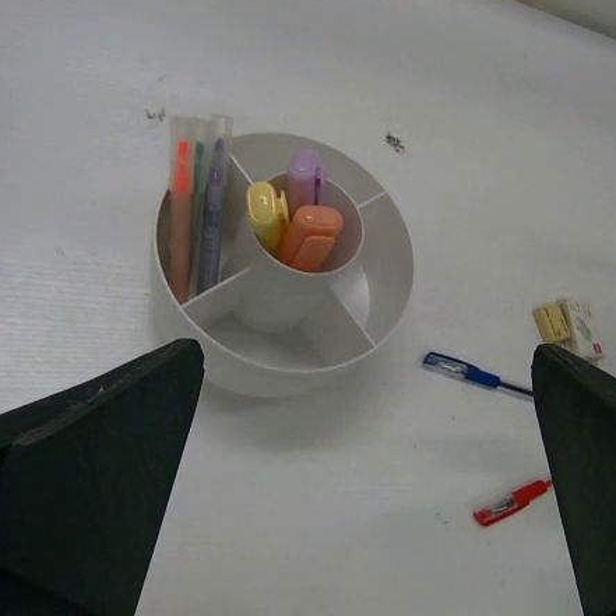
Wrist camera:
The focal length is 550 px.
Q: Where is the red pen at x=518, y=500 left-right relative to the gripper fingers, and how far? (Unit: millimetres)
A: 102 millimetres to the right
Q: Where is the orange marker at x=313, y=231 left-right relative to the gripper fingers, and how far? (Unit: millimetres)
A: 28 millimetres to the left
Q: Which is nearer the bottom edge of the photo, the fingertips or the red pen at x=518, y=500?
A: the red pen at x=518, y=500
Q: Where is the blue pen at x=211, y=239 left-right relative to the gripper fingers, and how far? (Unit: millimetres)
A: 90 millimetres to the left
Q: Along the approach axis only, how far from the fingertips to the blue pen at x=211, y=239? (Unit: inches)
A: approx. 5.1 inches
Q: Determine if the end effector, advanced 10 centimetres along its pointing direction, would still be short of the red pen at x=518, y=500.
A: no
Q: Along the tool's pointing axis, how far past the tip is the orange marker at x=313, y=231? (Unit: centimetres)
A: approx. 9.8 centimetres
